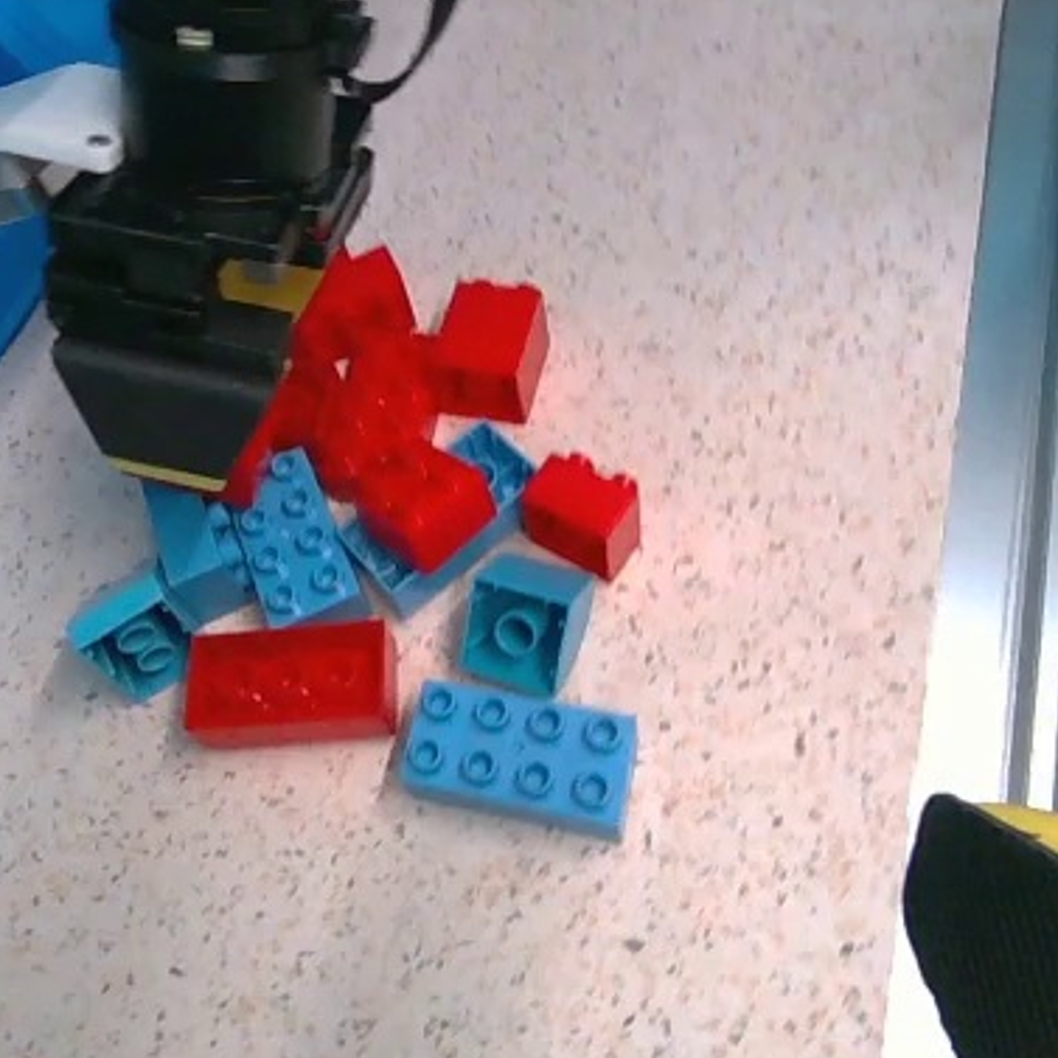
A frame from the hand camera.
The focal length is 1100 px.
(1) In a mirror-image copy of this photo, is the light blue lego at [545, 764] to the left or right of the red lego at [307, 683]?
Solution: left
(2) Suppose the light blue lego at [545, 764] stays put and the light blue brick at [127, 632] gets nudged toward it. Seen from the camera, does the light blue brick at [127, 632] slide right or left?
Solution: right
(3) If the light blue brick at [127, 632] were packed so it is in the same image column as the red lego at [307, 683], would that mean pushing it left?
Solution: no
